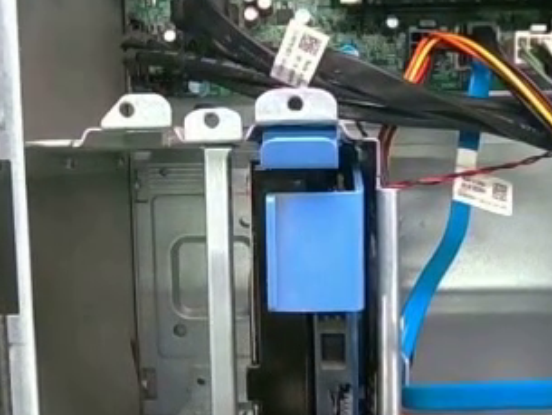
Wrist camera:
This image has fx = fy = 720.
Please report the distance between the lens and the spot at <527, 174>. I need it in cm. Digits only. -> 30.4
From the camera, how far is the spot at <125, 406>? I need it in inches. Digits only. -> 11.2
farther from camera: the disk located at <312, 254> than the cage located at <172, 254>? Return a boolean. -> false
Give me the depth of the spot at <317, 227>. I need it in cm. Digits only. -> 15.5
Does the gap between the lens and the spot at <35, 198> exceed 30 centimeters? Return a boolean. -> false
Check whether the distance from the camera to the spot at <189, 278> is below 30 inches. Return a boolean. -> true
